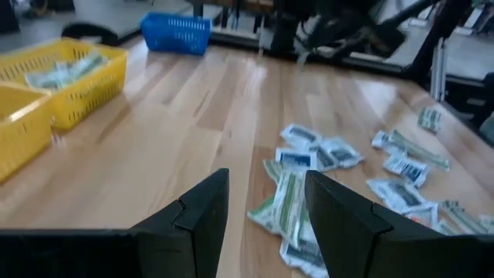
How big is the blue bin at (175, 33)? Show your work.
True span ≈ 14.2 cm
Opposite edges: (141, 30), (208, 37)
Span in pixels = √((208 − 141)² + (37 − 30)²) = 67 px
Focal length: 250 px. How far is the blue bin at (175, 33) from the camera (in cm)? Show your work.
Distance = focal length × true span / span in pixels = 250 × 14.2 / 67 = 53.0 cm
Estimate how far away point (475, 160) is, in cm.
38.4
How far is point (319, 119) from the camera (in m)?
0.419
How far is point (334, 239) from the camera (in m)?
0.080
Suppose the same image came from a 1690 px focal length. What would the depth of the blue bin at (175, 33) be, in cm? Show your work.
Distance = focal length × true span / span in pixels = 1690 × 14.2 / 67 = 358.2 cm
